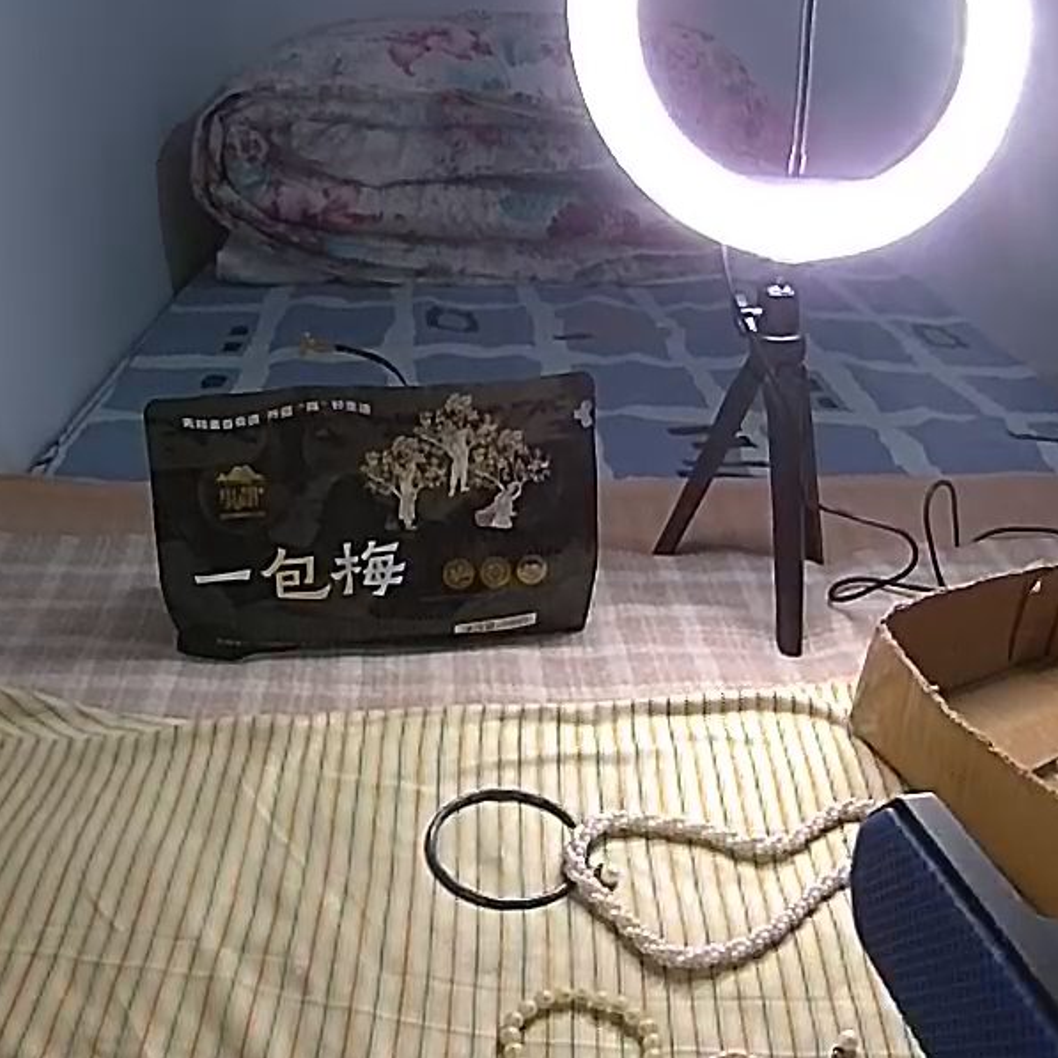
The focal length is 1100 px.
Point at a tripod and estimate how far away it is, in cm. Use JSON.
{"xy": [787, 436], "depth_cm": 59.2}
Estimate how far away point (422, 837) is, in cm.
46.4
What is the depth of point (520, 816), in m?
0.477
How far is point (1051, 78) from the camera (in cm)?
164.9
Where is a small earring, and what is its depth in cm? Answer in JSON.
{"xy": [840, 1048], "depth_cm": 34.1}
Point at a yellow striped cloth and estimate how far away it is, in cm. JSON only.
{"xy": [121, 961], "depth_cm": 39.3}
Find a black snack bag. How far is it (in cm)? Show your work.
Location: (374, 520)
Endpoints: (153, 530), (599, 504)
Size in the image = sqrt((599 - 153)**2 + (530 - 504)**2) = 447 px
Real size ~ 23.9 cm
Depth = focal length * real size / size in the image = 1100 * 23.9 / 447 = 58.8 cm
